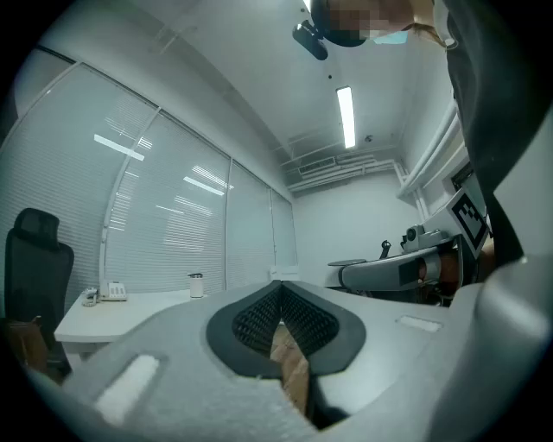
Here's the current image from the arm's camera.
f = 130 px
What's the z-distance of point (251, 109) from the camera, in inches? around 79.8 in
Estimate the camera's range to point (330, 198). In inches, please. around 131.4 in
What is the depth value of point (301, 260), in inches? around 127.4 in
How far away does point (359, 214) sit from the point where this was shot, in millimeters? around 2907 mm
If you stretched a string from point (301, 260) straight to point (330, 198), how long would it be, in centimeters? around 181.8 cm
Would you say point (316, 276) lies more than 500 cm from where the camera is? no
